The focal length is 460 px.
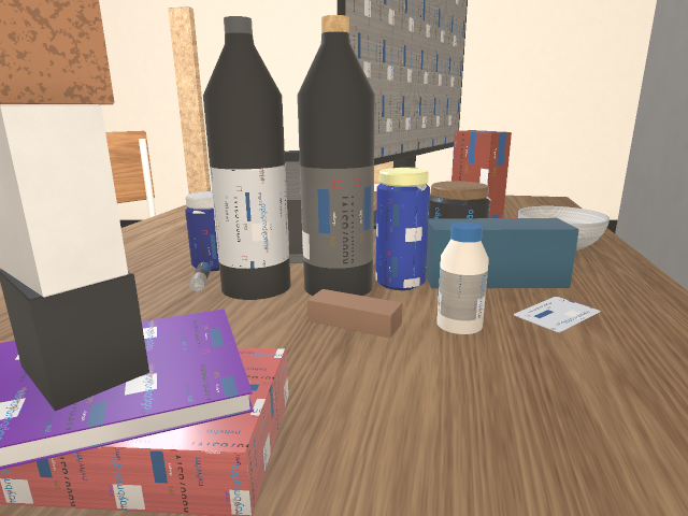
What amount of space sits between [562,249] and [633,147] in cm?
72.0

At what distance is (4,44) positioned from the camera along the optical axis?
0.22 m

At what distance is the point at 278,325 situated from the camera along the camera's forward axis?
48.9cm

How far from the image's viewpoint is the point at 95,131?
24.3 centimetres

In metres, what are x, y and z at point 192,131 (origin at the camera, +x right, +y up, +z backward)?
(-0.681, 0.570, -2.085)

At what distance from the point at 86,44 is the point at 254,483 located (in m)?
0.25

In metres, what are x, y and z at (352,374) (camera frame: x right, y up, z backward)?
(0.007, -0.100, -0.397)

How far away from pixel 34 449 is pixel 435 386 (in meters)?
0.27

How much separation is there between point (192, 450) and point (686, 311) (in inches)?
21.08

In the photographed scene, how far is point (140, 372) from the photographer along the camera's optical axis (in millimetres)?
290

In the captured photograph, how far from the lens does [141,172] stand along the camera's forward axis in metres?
1.90

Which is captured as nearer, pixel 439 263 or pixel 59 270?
pixel 59 270

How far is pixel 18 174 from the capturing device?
8.68 inches

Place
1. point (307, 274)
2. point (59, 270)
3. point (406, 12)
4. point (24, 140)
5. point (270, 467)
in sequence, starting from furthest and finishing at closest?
point (406, 12) → point (307, 274) → point (270, 467) → point (59, 270) → point (24, 140)

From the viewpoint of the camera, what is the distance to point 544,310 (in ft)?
1.70

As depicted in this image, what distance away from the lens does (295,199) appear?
2.144 feet

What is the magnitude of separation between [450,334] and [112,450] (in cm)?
31.8

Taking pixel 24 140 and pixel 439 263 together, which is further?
pixel 439 263

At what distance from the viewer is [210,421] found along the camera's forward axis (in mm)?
270

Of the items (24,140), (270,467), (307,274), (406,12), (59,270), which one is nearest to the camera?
(24,140)

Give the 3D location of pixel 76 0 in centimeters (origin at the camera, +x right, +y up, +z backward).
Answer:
(-13.5, 13.0, -23.3)

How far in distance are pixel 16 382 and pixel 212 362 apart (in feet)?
0.39
